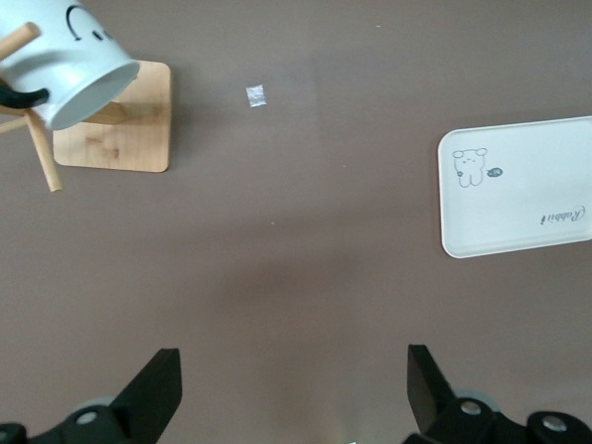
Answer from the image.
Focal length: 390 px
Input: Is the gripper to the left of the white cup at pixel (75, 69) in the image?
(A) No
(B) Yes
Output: A
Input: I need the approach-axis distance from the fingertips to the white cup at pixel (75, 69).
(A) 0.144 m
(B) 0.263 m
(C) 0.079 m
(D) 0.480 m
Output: A
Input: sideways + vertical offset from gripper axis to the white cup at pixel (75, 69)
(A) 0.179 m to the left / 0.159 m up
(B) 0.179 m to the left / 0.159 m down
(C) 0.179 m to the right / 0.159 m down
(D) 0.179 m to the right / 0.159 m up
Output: A
